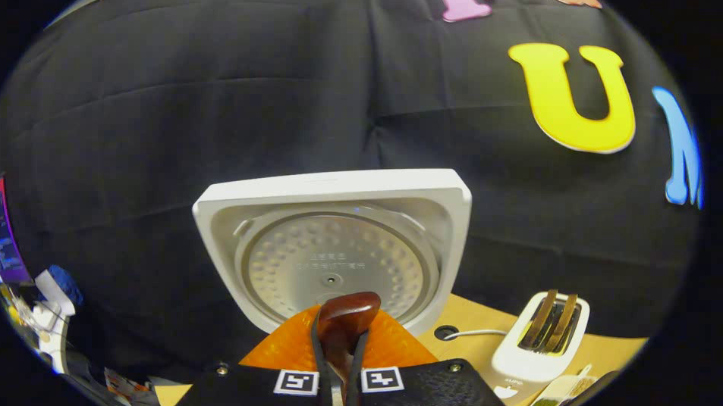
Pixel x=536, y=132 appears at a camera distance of 43.5 cm.
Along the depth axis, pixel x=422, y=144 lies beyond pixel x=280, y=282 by 44.1 cm.
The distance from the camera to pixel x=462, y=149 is 57.9 cm.
